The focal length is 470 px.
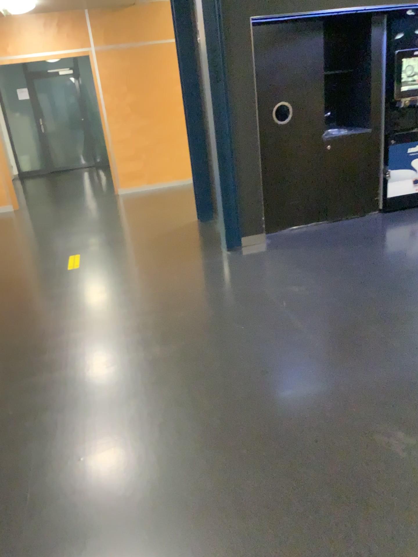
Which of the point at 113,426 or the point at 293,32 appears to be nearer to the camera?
the point at 113,426

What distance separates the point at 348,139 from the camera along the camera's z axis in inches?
177

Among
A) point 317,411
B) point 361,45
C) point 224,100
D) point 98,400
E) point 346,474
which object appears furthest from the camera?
point 361,45

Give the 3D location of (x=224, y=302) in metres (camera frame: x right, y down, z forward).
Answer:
(0.11, 0.21, 3.27)

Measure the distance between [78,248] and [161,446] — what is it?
317cm

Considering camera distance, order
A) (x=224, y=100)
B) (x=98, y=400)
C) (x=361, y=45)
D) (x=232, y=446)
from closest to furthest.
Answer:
1. (x=232, y=446)
2. (x=98, y=400)
3. (x=224, y=100)
4. (x=361, y=45)

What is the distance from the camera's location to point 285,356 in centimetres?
255

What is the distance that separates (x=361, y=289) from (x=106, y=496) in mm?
2136

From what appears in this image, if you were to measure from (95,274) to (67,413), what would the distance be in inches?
75.2

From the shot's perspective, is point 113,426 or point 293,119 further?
point 293,119

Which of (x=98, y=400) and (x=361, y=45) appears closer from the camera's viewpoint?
(x=98, y=400)

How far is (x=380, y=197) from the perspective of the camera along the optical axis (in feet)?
15.4

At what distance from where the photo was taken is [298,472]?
5.90 feet

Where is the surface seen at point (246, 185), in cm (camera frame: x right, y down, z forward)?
(34, -78, 416)

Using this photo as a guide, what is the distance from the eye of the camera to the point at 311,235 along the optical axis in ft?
14.5

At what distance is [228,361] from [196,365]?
0.60 feet

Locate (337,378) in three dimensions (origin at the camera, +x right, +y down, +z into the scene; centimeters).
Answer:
(64, 53, 231)

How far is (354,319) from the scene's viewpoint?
9.23 ft

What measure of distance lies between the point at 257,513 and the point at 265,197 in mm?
3215

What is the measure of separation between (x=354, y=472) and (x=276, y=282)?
6.03 feet

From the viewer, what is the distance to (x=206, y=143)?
4043 mm

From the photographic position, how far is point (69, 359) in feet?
9.13

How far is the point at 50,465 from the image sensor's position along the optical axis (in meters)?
1.98
